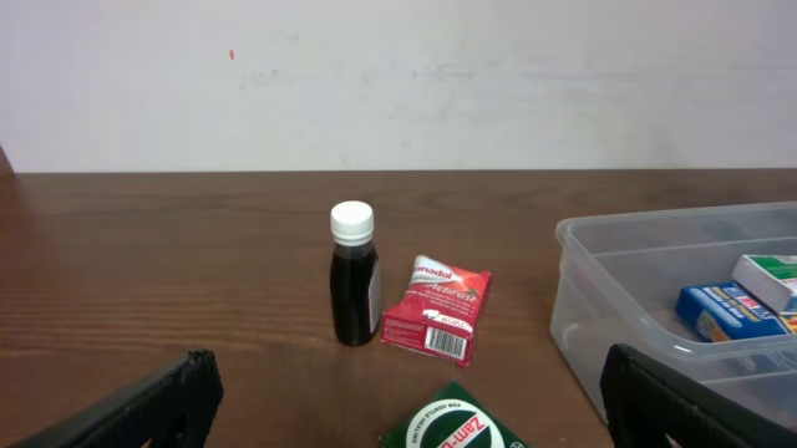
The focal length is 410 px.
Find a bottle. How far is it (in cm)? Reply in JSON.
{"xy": [355, 291], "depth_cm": 29.3}
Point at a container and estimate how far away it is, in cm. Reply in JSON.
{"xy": [638, 255], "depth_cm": 31.2}
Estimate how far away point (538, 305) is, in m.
0.364
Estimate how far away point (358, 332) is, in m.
0.314
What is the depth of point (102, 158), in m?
0.600
